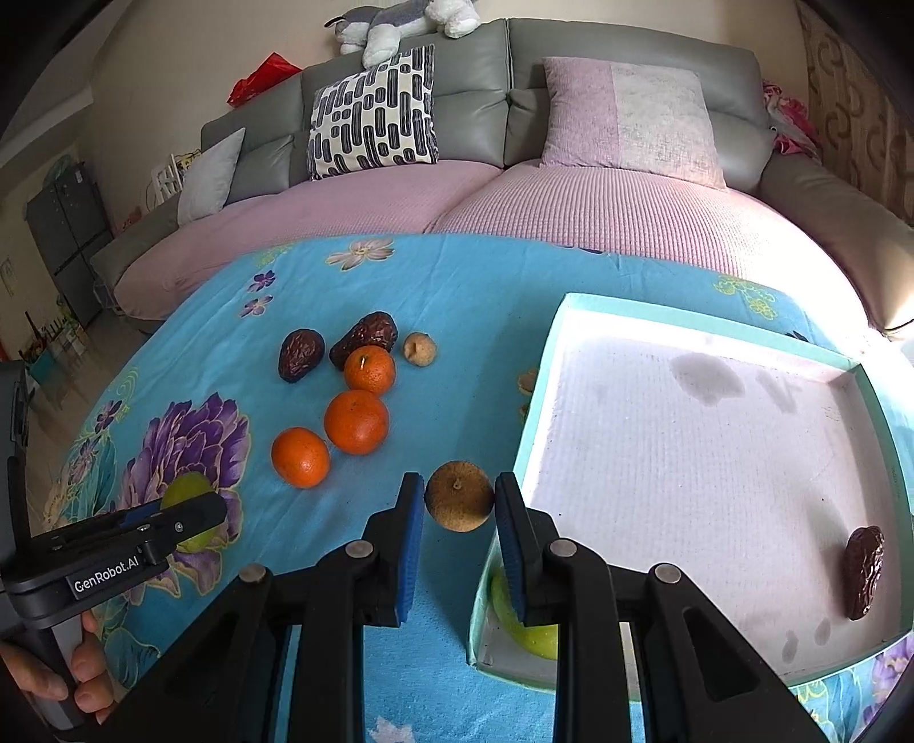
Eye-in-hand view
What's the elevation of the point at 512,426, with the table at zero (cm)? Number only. 0.0
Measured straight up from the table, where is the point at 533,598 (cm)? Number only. 8.8
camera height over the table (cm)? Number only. 17.0
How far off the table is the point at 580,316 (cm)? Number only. 1.7
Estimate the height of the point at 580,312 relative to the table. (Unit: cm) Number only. 2.0
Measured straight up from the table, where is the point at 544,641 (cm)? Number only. 3.6
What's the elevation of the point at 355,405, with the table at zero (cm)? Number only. 2.6
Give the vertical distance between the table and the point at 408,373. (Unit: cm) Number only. 0.0
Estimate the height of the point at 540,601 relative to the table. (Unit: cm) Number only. 8.8
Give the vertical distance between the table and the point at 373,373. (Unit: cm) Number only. 1.7
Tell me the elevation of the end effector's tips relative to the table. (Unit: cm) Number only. 4.9
